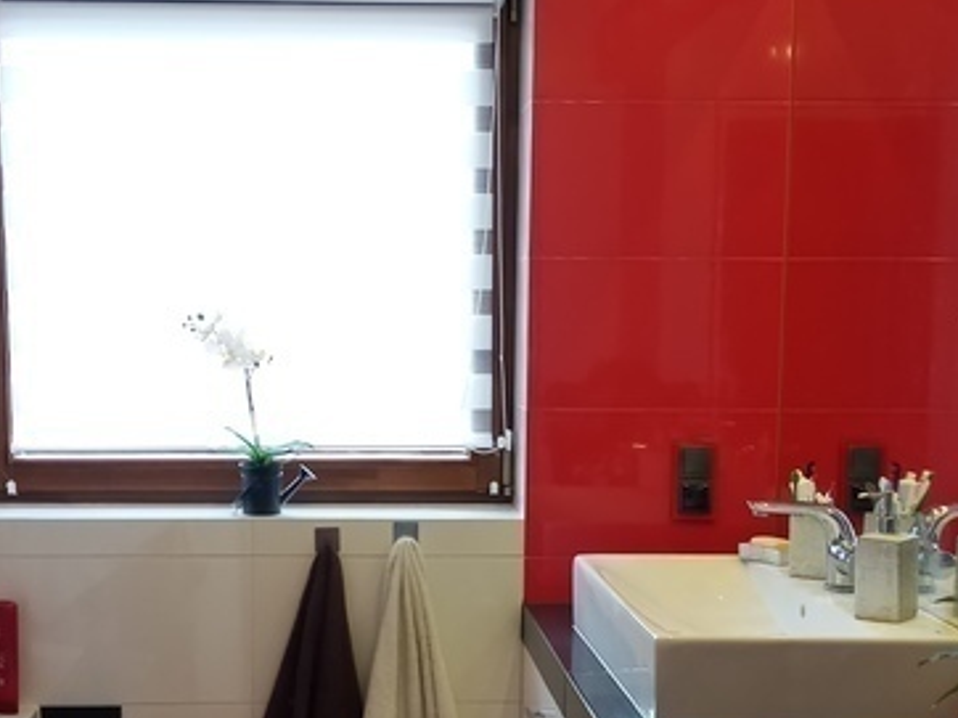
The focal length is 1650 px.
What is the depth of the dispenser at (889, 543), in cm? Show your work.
Edges: (886, 480), (886, 624)
True size ≈ 21.0 cm
Apparent size = 624 - 480 = 144 px
Distance = focal length * true size / apparent size = 1650 * 21.0 / 144 = 240.6 cm
